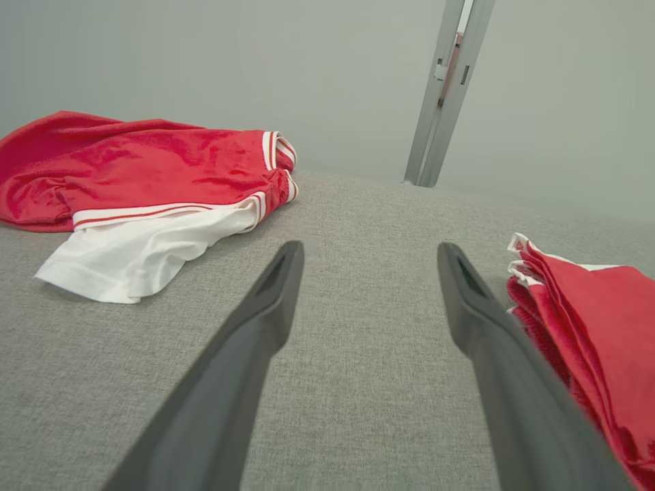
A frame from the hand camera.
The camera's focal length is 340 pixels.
(1) Is the point at x=387, y=382 more remote from the camera than the point at x=333, y=65?
Solution: No.
(2) Please give distance of the point at x=604, y=221 from the garment @ x=639, y=361. Give it in centimeters.
Solution: 34.8 centimeters.
(3) Checking: how far is the garment @ x=639, y=361 from my camera right now? Give it in centimeters.
Solution: 17.1 centimeters.
(4) Camera distance of the point at x=330, y=352? Give it in centimeters.
Solution: 21.4 centimeters.
(5) Depth check: is the point at x=604, y=221 in front of the point at x=360, y=127 from the camera's point of view?
Solution: Yes.
(6) Is the point at x=265, y=95 set back farther from the camera than the point at x=427, y=404?
Solution: Yes.
